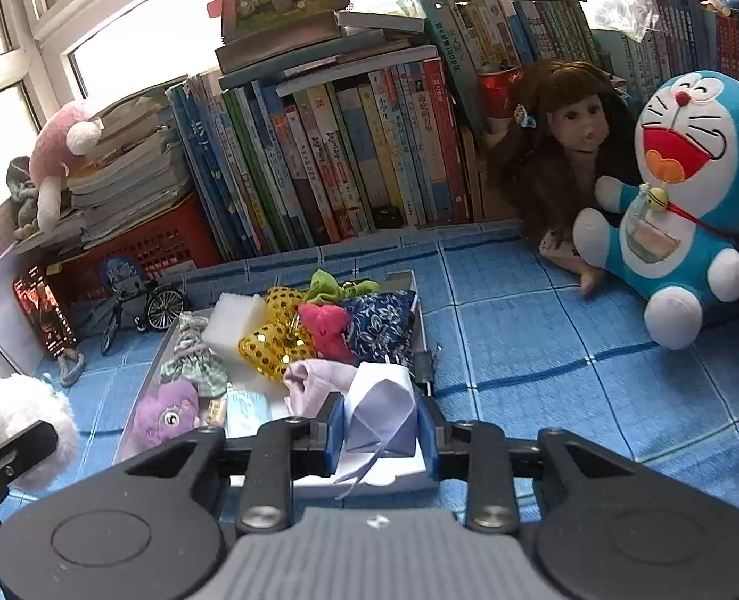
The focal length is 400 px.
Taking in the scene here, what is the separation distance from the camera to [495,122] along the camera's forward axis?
0.439 m

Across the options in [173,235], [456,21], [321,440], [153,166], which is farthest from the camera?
[173,235]

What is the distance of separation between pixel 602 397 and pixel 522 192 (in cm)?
24.6

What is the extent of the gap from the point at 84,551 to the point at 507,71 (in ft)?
1.691

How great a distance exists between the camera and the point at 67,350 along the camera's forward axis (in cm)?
52.4

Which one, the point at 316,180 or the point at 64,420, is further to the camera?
the point at 316,180

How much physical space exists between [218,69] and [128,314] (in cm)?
37.7

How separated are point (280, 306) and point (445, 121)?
0.991 feet

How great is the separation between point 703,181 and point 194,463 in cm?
35.9

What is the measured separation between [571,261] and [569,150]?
12.1cm

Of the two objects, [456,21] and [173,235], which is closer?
[456,21]

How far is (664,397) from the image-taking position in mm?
254

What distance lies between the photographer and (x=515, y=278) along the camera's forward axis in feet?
1.371

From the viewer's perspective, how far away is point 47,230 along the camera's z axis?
44.5cm

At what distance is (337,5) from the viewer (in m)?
0.412

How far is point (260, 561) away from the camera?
0.047 meters

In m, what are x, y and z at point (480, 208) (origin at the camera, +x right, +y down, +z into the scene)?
(0.148, -0.124, 0.511)

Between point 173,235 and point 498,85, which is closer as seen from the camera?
point 498,85

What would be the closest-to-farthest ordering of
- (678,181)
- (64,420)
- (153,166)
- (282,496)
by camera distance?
(282,496)
(64,420)
(678,181)
(153,166)

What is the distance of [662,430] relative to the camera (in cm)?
23.5

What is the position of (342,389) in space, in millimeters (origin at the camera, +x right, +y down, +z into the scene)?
(-21, 71, 309)

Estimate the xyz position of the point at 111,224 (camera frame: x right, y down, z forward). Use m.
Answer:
(-0.379, -0.113, 0.487)

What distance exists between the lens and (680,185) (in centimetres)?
24.7
